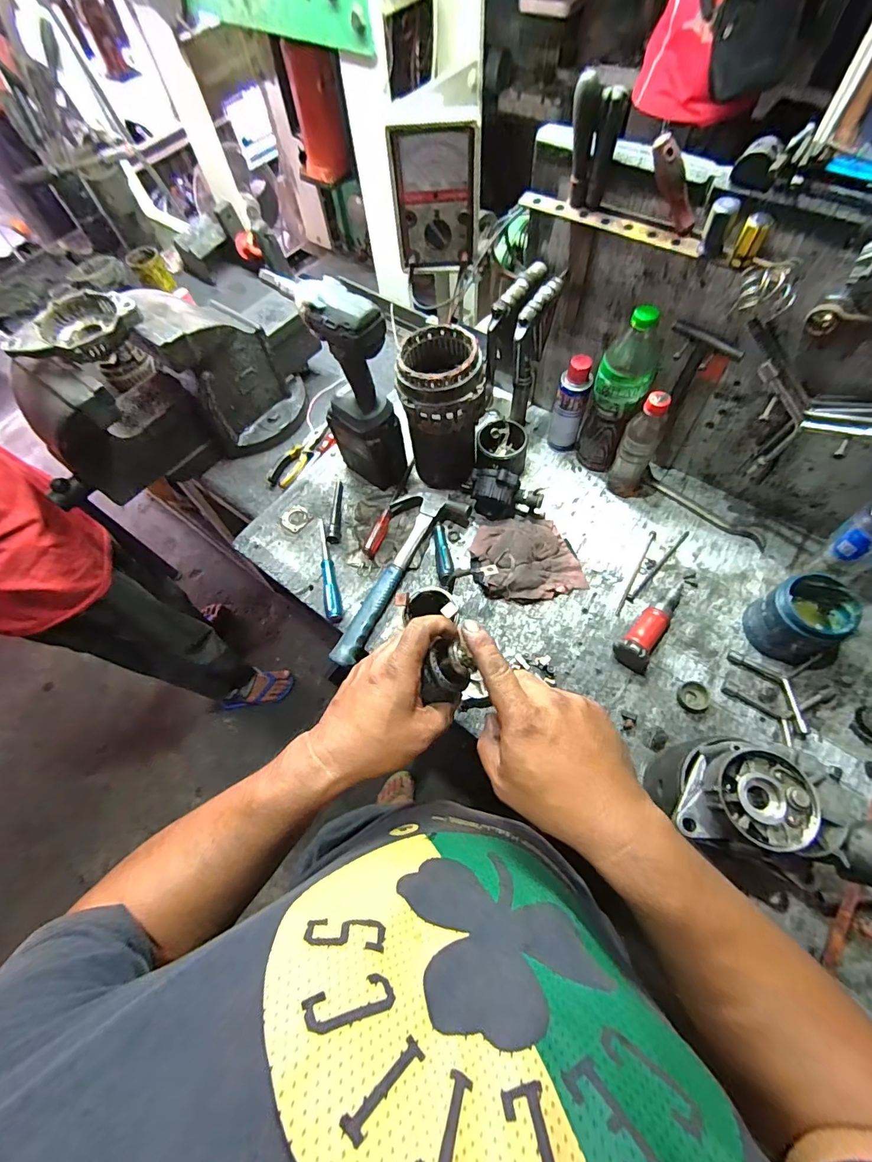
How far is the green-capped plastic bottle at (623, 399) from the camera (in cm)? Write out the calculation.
Edge pixels: (652, 304), (590, 471)
Real size parallel to the image plane: about 27.8 cm
Size in the image = sqrt((652 - 590)^2 + (471 - 304)^2) = 178 px
Focal length: about 440 px
Distance from the camera = focal length * real size / size in the image = 440 * 27.8 / 178 = 68.7 cm
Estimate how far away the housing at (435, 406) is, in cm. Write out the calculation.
Edge pixels: (440, 324), (440, 489)
Real size parallel to the image plane: about 27.2 cm
Size in the image = 489 - 324 = 165 px
Distance from the camera = focal length * real size / size in the image = 440 * 27.2 / 165 = 72.5 cm
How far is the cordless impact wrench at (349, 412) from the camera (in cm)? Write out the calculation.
Edge pixels: (298, 277), (395, 487)
Real size parallel to the image plane: about 37.3 cm
Size in the image = sqrt((395 - 298)^2 + (487 - 277)^2) = 231 px
Distance from the camera = focal length * real size / size in the image = 440 * 37.3 / 231 = 71.0 cm
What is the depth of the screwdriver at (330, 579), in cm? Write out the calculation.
Edge pixels: (320, 520), (335, 624)
Real size parallel to the image plane: about 17.6 cm
Size in the image = sqrt((335 - 320)^2 + (624 - 520)^2) = 105 px
Distance from the camera = focal length * real size / size in the image = 440 * 17.6 / 105 = 73.8 cm
